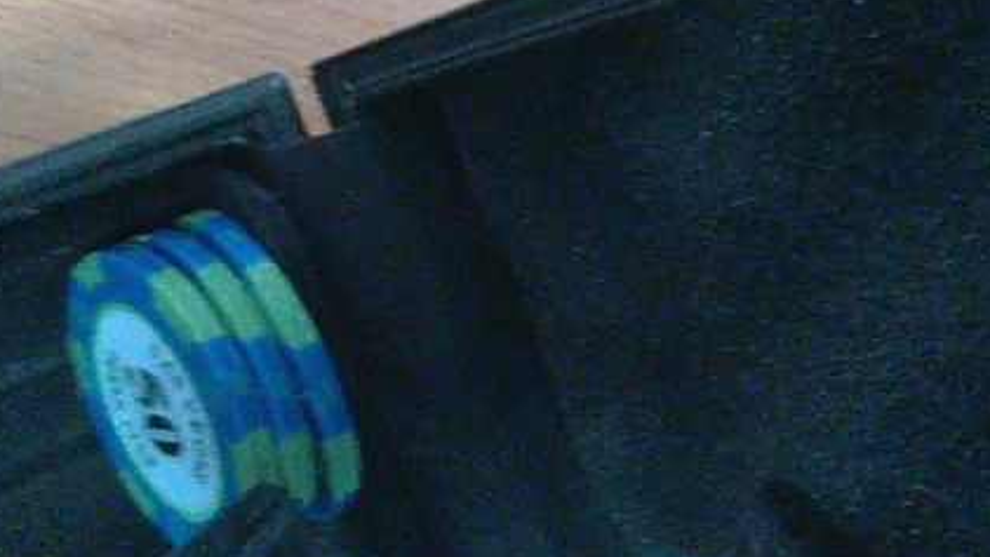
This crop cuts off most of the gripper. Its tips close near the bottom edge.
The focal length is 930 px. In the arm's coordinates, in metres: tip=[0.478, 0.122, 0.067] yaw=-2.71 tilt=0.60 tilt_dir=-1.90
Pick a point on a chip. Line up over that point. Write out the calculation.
Chip: pixel (309, 358)
Spot straight below the gripper: (465, 485)
Offset right in the picture ≈ -0.019 m
Offset up in the picture ≈ 0.016 m
Picture right, in the arm's axes = (cos(yaw), sin(yaw)) = (cos(-2.71), sin(-2.71)) = (-0.908, -0.418)
Picture up, in the arm's axes = (-sin(yaw), cos(yaw)) = (0.418, -0.908)
Move = offset right × picture right + offset up × picture up = -0.019 × (-0.908, -0.418) + 0.016 × (0.418, -0.908) = (0.024, -0.007) m
Target = tip + move = (0.478, 0.122) + (0.024, -0.007) = (0.502, 0.115) m
Distance to move = √(0.024² + (-0.007)²) = 0.025 m
Lined up before the move (within 0.02 m)? 0.025 ≥ 0.02, so no
